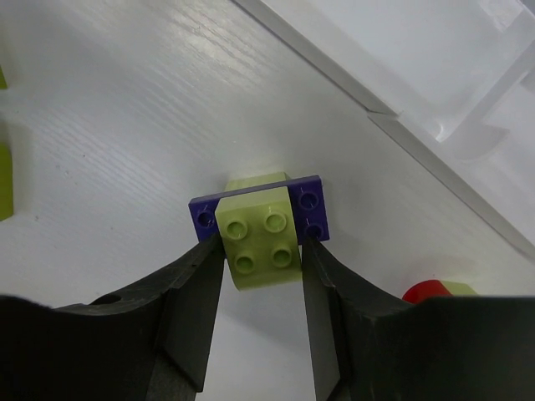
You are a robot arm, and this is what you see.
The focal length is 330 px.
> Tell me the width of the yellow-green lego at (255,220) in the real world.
about 3.0cm
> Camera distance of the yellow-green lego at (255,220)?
about 13.5cm
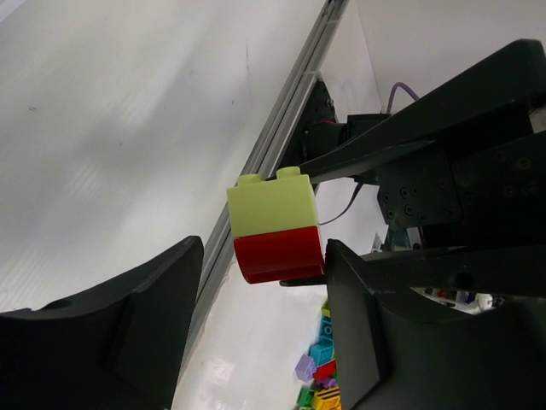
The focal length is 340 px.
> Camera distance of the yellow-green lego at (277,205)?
about 12.9cm
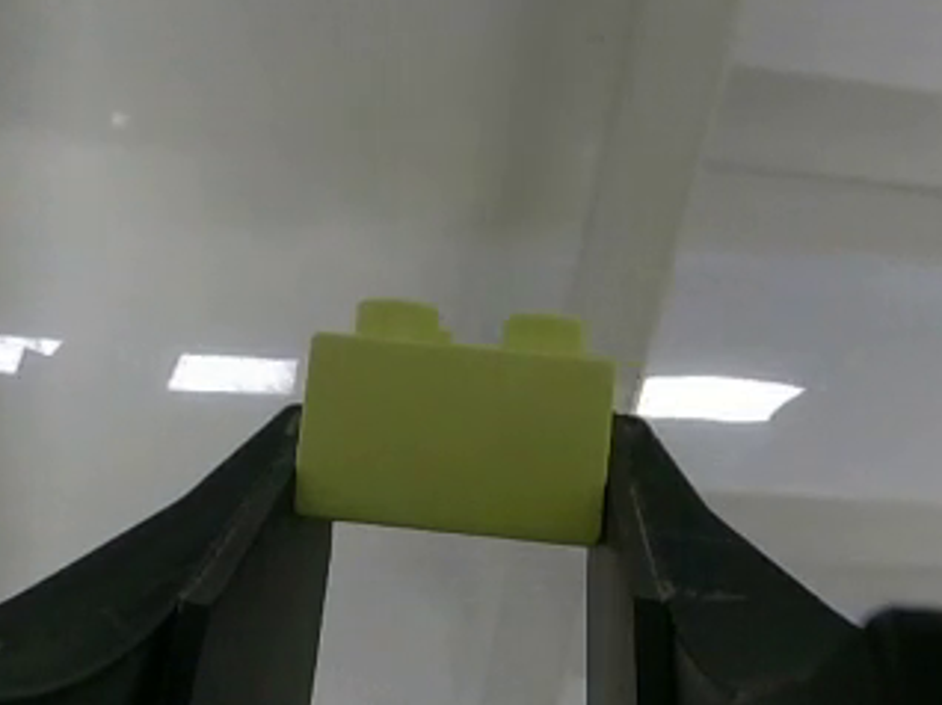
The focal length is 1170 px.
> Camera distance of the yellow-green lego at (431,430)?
about 12.0cm
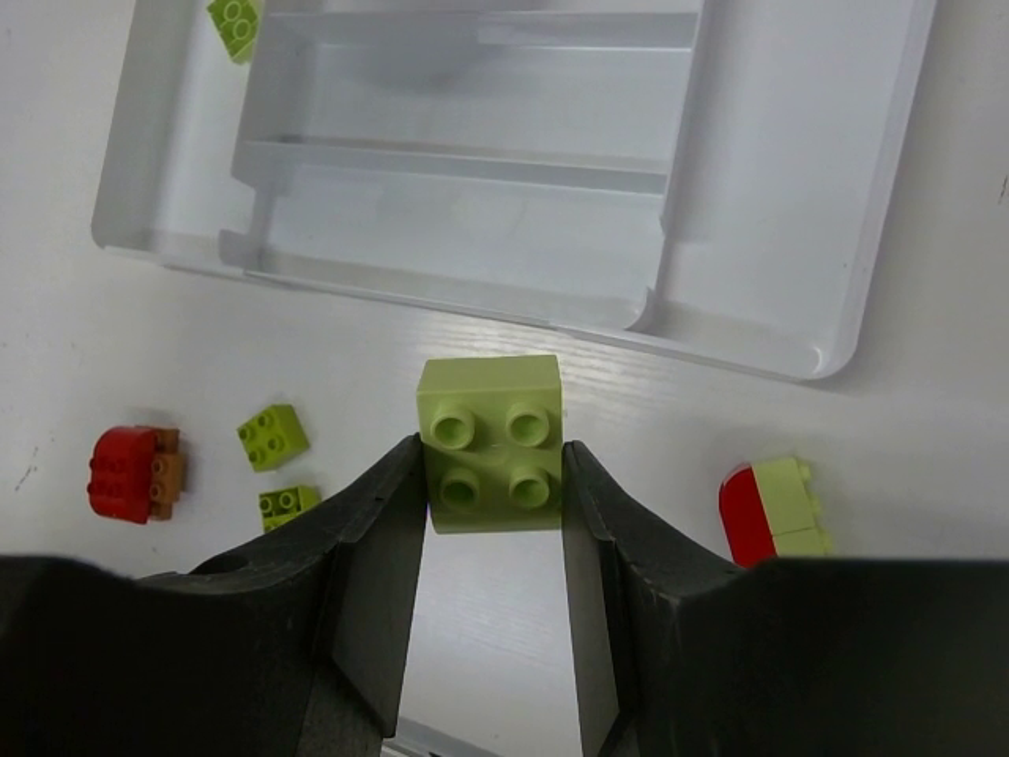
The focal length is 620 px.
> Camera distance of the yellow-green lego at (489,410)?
about 13.5cm
